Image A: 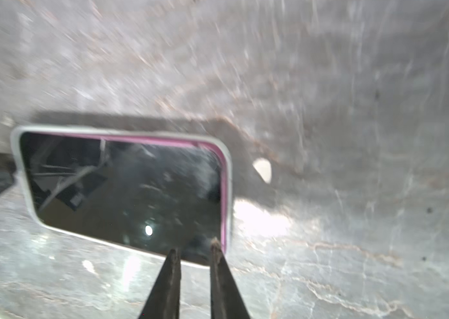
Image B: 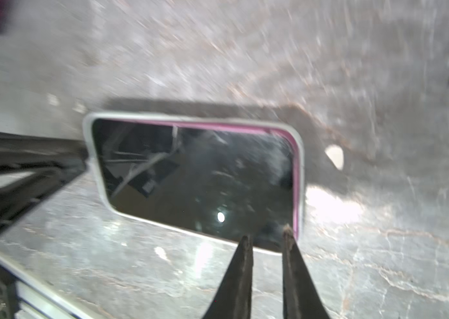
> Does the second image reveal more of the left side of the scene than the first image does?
yes
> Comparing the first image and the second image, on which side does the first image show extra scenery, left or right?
right
